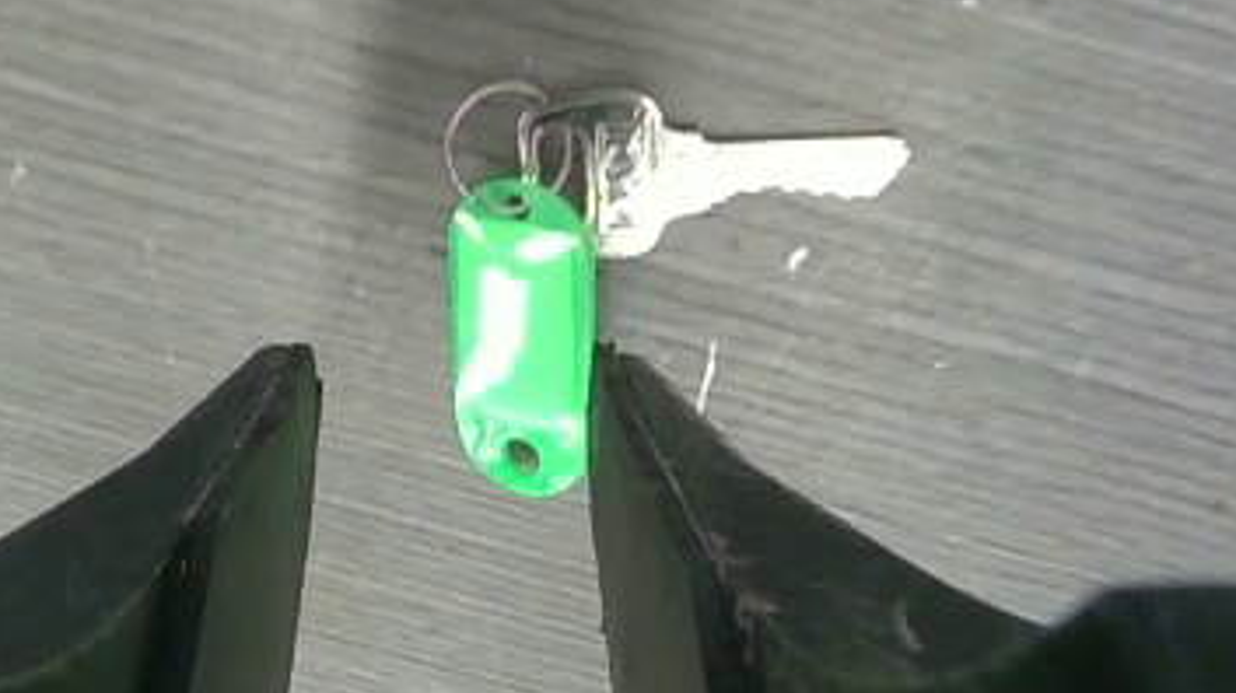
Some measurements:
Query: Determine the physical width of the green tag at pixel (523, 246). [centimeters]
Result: 2 cm
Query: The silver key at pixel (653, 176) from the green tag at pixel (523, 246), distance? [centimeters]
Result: 2 cm
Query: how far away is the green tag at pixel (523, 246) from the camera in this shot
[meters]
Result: 0.19 m
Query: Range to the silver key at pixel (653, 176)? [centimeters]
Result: 19 cm
